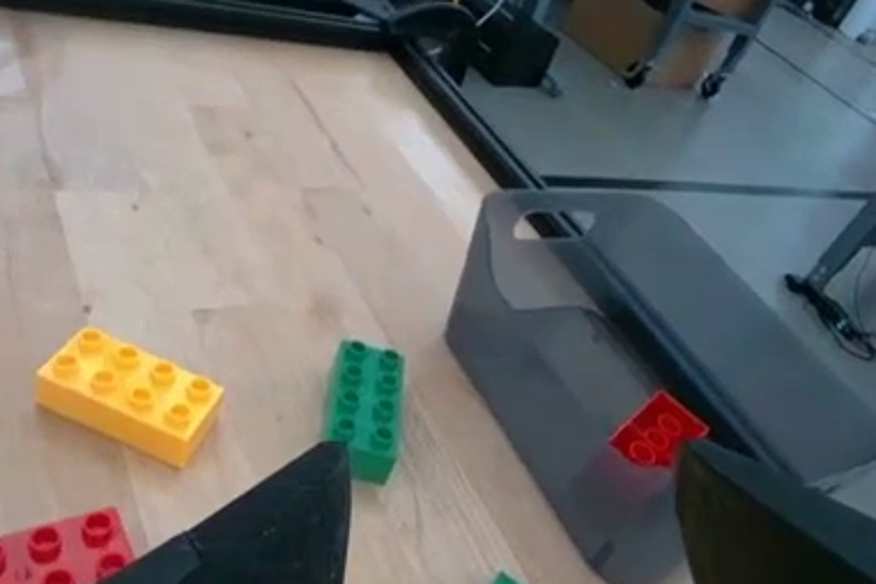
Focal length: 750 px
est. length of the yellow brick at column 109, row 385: 0.066 meters
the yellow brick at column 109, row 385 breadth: 0.035 meters
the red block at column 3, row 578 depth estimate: 0.225 meters
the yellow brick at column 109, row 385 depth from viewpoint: 0.284 meters
